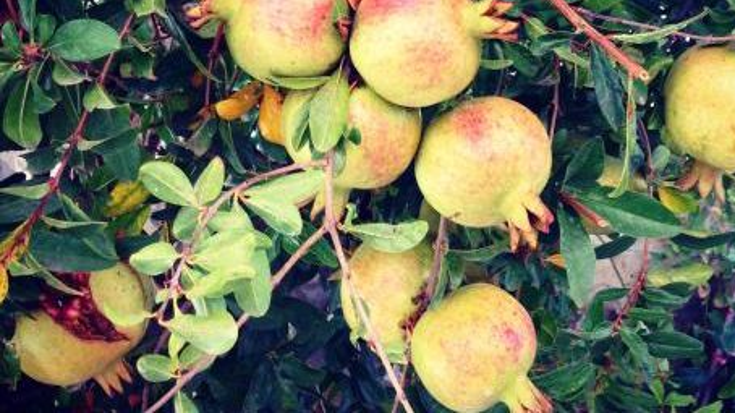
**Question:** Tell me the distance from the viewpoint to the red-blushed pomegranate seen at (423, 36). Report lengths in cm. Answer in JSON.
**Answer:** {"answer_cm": 67.6}

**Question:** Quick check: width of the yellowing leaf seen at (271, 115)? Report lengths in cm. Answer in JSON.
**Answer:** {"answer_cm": 1.3}

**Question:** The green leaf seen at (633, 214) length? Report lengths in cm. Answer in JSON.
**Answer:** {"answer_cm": 6.7}

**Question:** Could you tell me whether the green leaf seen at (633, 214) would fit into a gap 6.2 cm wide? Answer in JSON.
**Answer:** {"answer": true}

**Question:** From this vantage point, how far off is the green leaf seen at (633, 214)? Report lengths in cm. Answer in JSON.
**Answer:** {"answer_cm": 74.9}

